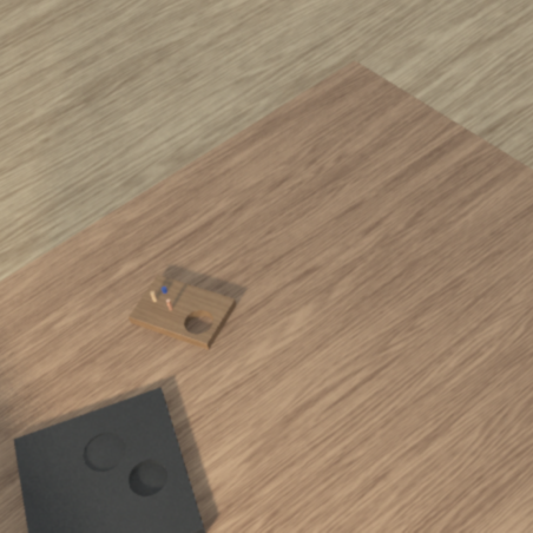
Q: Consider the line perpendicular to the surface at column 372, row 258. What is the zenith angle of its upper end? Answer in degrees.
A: 0°
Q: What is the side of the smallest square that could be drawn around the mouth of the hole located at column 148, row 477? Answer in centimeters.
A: 4 centimetres
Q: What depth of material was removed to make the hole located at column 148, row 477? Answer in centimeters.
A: 1 centimetre
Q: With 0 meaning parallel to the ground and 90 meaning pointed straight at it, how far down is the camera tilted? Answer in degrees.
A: 49°
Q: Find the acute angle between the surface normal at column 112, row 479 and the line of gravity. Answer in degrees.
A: 0°
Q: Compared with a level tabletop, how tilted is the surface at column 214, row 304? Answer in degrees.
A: 0°
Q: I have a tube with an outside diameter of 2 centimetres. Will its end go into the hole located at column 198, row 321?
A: yes
